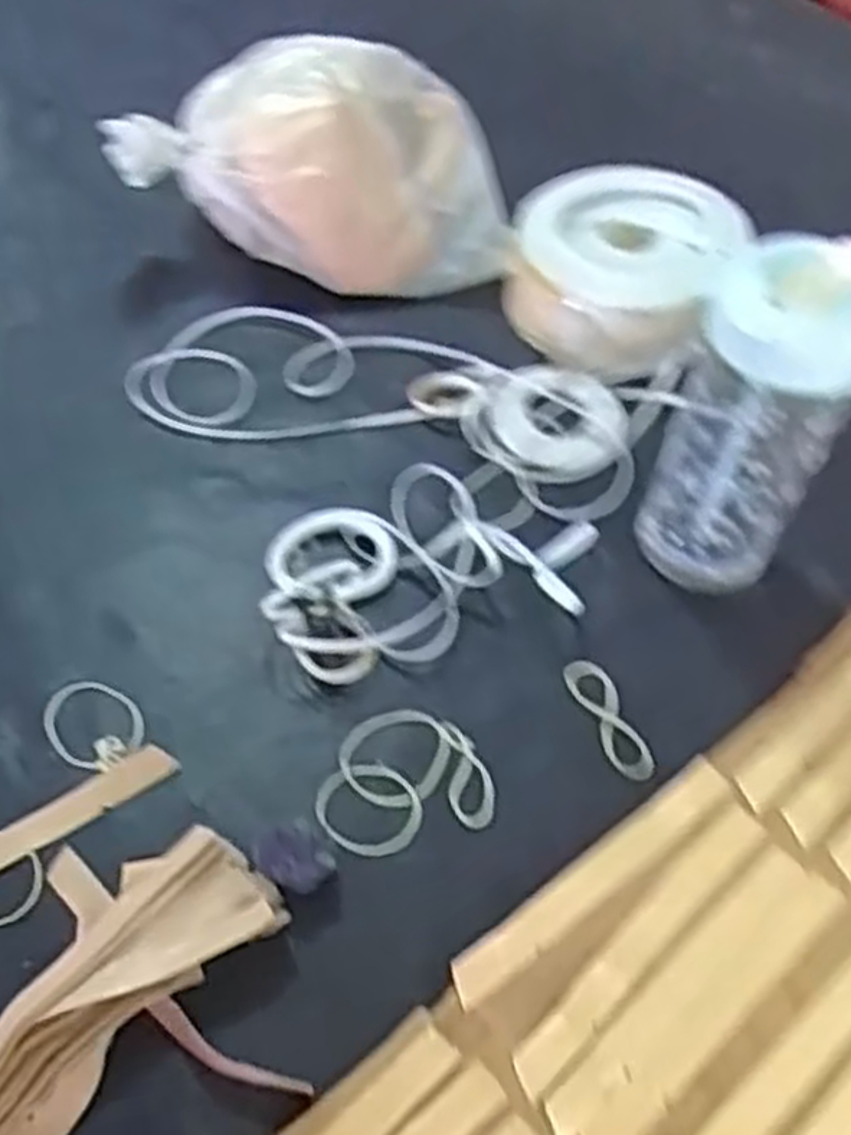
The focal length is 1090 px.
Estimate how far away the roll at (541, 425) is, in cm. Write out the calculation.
Edge pixels: (481, 427), (629, 427)
Real span ≈ 10.4 cm
Span in the image = 629 − 481 = 148 px
Distance = focal length × real span ÷ span in the image = 1090 × 10.4 ÷ 148 = 76.6 cm
